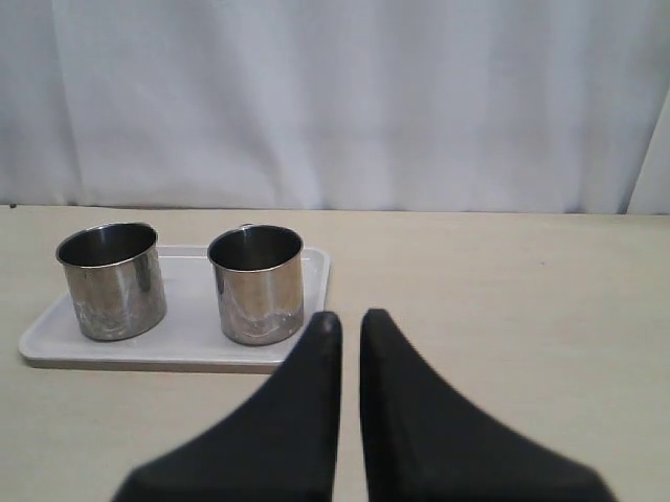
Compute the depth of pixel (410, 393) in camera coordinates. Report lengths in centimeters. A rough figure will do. It's about 8 cm away.
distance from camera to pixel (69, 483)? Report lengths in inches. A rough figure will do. About 14 in.
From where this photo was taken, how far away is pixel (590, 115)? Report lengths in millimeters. Somewhere near 648 mm.
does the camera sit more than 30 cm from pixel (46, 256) Yes.
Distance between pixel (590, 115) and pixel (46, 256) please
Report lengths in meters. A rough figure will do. I get 0.69 m.
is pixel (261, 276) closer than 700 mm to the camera Yes.
